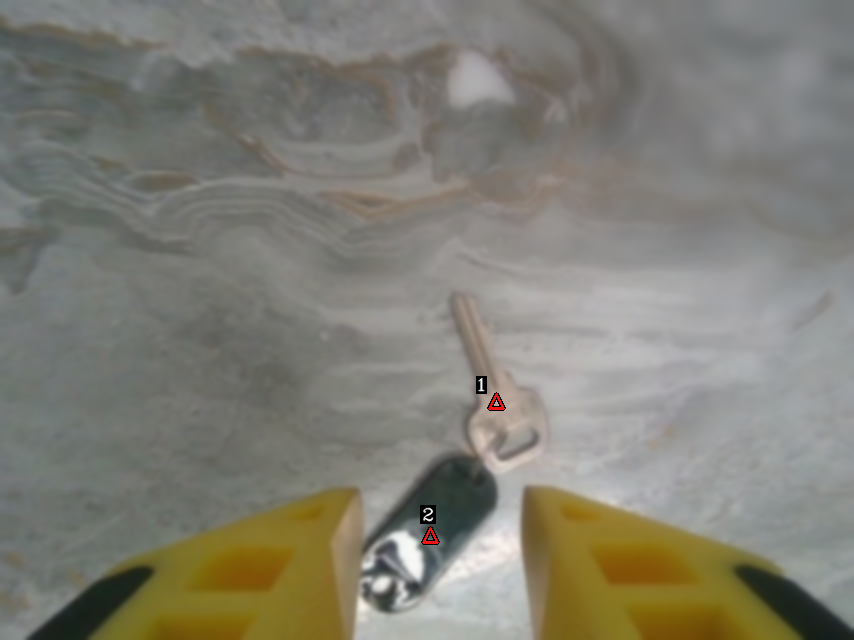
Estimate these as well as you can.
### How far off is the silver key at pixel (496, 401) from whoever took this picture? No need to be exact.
16 centimeters or so.

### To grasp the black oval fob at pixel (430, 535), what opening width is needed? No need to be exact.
Something like 2 centimeters.

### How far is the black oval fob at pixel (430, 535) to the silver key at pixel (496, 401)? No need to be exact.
Looks like 4 centimeters.

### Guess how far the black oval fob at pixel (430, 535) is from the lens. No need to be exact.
Maybe 15 centimeters.

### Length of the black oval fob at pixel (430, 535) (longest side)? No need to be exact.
5 centimeters, roughly.

